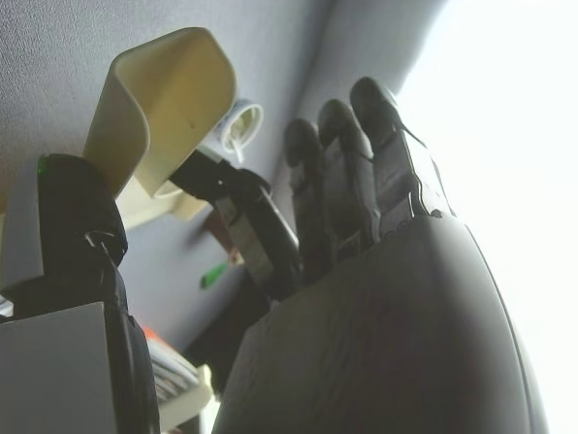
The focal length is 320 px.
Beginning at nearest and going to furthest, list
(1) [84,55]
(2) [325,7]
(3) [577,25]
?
(1) [84,55], (3) [577,25], (2) [325,7]

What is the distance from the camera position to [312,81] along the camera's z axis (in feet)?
1.087

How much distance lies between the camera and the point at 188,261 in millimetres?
399

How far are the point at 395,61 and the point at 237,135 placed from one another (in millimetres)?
141

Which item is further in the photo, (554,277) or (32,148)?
(554,277)

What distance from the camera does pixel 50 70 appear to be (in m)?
0.136

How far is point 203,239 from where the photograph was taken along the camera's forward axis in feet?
1.270

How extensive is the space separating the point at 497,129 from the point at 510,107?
0.073ft

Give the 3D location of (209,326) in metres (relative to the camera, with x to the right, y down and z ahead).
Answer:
(-0.191, 0.267, 0.782)

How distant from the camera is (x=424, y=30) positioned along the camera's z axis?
0.757 ft

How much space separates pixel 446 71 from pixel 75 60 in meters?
0.242

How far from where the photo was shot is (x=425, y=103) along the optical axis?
0.273m

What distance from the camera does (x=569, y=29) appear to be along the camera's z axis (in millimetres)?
184

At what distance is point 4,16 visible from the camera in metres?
0.112

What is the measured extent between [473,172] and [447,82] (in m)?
0.095

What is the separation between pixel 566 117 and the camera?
22.3 centimetres

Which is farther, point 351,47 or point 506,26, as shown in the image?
point 351,47

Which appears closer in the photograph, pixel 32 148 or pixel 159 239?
pixel 32 148

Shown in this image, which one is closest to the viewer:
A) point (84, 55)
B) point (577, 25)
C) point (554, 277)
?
point (84, 55)

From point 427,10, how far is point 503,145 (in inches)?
5.03

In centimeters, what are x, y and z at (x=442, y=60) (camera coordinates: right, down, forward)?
(11.8, -12.0, 24.1)

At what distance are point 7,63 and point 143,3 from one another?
6.0 centimetres

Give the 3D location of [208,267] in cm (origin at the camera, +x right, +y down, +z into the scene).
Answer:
(-11.7, 7.4, 47.1)
